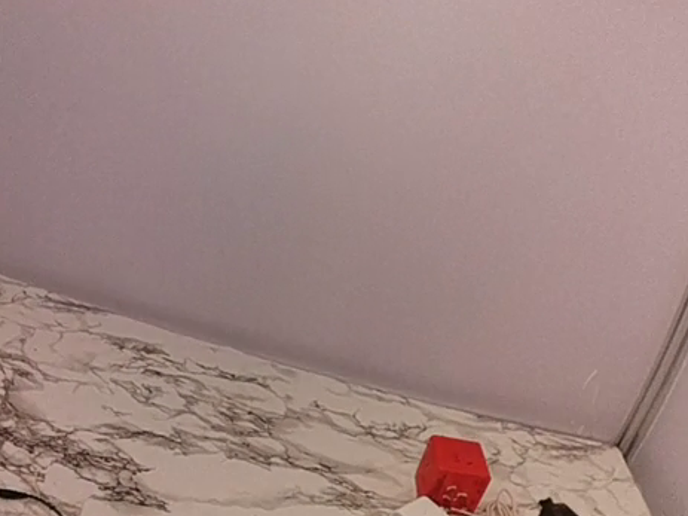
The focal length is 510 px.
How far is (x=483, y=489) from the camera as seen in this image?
18.12 inches

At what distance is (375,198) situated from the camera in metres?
0.66

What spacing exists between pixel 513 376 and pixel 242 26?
0.61m

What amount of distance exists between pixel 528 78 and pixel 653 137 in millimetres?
191

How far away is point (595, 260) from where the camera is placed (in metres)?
0.64

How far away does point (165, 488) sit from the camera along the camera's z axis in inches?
16.64

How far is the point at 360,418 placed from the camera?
24.14 inches

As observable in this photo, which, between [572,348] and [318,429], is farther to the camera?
[572,348]

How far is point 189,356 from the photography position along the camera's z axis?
2.179ft

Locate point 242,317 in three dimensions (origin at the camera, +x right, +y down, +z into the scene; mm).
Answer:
(-144, 84, 720)

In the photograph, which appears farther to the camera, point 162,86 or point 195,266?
point 195,266

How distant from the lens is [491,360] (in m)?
0.69

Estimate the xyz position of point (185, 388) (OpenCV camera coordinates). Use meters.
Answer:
(-0.193, 0.157, 0.587)

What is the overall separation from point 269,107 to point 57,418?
1.498 feet

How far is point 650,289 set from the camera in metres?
0.64

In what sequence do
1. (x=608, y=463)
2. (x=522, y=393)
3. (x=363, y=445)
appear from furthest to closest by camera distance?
(x=522, y=393) → (x=608, y=463) → (x=363, y=445)

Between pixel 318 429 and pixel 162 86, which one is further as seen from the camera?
pixel 162 86

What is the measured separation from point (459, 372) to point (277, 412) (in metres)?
0.27

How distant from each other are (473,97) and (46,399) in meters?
0.62

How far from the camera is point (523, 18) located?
581 millimetres

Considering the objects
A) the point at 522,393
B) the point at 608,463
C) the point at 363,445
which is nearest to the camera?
the point at 363,445

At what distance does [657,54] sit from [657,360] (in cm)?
43.6

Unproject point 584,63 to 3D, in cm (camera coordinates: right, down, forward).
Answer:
(31.1, -25.5, 58.4)
